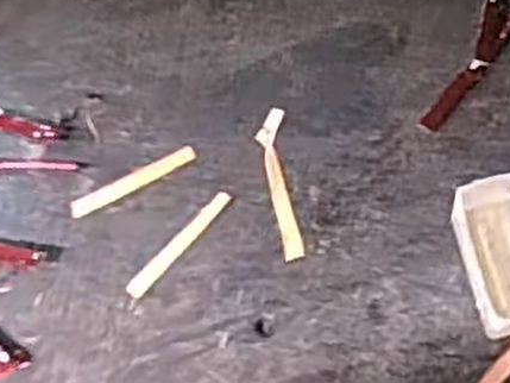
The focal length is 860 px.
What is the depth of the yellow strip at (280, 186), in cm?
66.3
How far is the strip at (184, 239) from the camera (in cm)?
64.1
